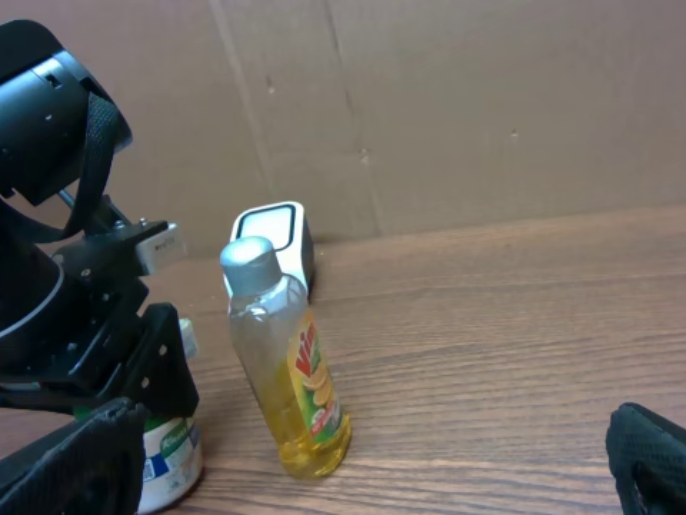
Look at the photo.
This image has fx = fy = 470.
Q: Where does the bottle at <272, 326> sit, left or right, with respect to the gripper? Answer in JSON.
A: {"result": "left"}
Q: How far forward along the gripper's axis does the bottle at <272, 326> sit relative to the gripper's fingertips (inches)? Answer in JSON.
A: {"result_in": 5.9}
